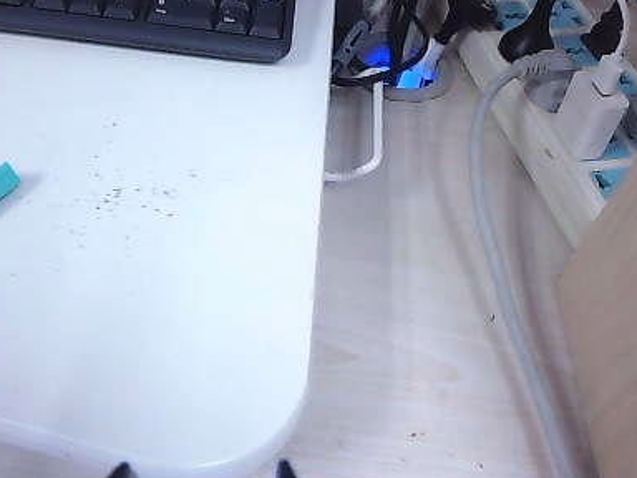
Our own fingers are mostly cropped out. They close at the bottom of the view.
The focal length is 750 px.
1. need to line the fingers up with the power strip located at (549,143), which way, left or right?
right
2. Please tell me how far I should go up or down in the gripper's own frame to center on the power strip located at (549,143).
down by 13.6 cm
